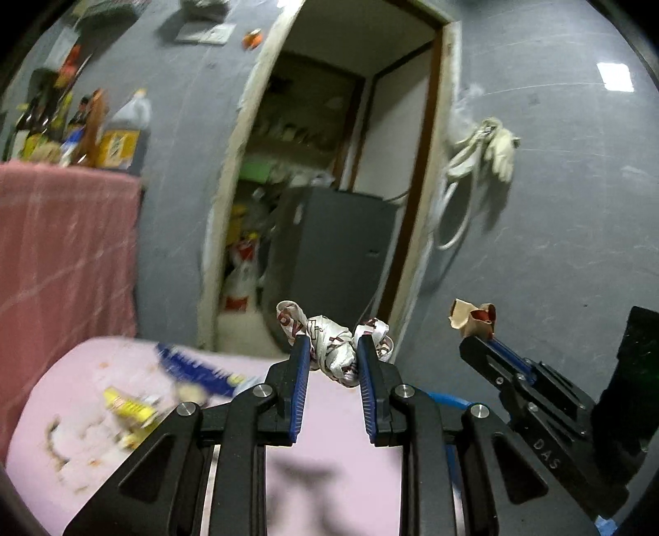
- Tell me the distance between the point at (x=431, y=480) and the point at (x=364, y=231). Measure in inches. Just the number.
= 48.7
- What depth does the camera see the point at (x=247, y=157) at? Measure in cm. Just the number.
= 168.4
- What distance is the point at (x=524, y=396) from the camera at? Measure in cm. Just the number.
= 9.6
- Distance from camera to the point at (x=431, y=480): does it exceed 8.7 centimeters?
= no
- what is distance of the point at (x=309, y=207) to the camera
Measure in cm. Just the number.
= 108.0
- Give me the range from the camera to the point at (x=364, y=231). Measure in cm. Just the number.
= 123.8
